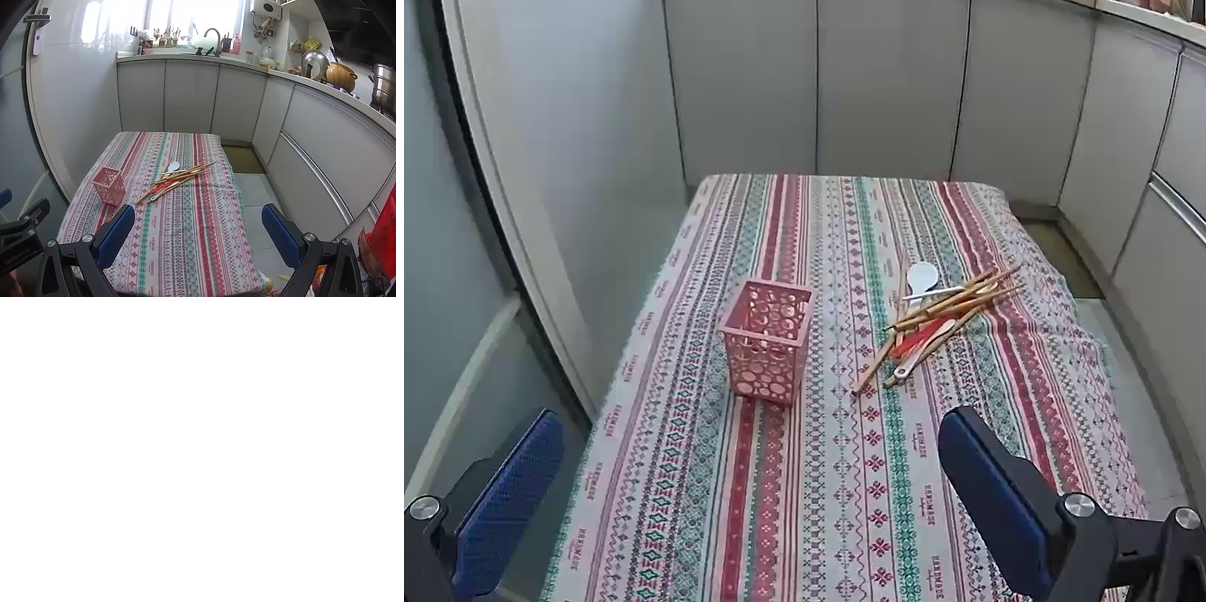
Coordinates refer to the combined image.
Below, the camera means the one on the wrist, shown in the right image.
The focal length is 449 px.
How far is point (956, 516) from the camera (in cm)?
33.5
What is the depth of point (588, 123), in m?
0.727
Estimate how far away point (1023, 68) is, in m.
0.964
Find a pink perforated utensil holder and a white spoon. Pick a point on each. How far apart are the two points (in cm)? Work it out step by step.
Pink perforated utensil holder: at (767, 346), depth ~ 39.6 cm
White spoon: at (924, 277), depth ~ 59.3 cm
Offset in the image plane ~ 23.3 cm
Depth offset = 59.3 - 39.6 = 19.7 cm
Straight-line distance = sqrt(offset in the image plane**2 + depth offset**2) = sqrt(23.3**2 + 19.7**2) = 30.5 cm
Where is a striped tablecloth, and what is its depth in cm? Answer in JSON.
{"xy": [827, 506], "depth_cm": 35.8}
